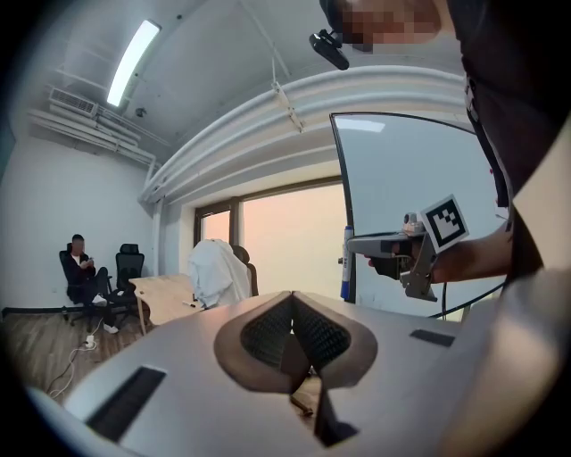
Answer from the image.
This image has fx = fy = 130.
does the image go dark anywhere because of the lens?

Yes, the corners are black from the wide fisheye view.

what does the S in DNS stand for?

System

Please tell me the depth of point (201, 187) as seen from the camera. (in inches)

62.4

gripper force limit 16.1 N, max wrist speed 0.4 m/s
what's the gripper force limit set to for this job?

The gripper force limit is 16.1 N.

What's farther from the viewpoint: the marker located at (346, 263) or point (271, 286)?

point (271, 286)

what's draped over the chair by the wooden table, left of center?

a white cloth or garment

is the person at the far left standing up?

No, they're sitting in a chair.

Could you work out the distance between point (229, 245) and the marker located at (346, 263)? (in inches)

33.0

